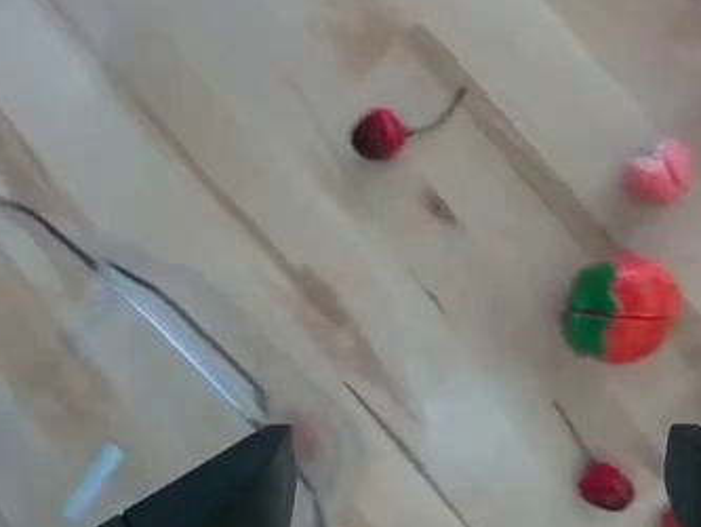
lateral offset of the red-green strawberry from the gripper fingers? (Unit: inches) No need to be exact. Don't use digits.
Two inches right.
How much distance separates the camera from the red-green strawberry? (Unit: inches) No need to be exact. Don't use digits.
Ten inches.
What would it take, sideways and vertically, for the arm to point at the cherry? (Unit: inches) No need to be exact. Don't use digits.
Two inches right, then four inches down.
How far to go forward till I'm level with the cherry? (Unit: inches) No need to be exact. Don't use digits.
Six inches.
